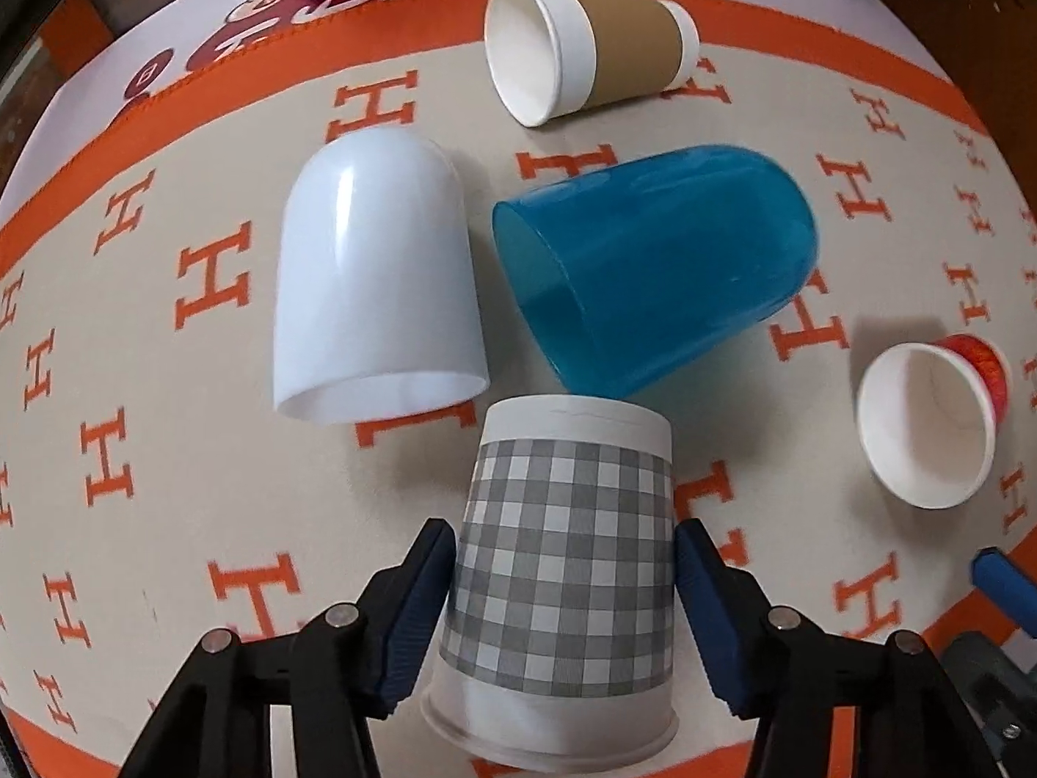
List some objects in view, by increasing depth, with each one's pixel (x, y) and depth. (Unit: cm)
1. white plastic cup: [377, 315], 10.4 cm
2. blue plastic cup: [623, 276], 10.9 cm

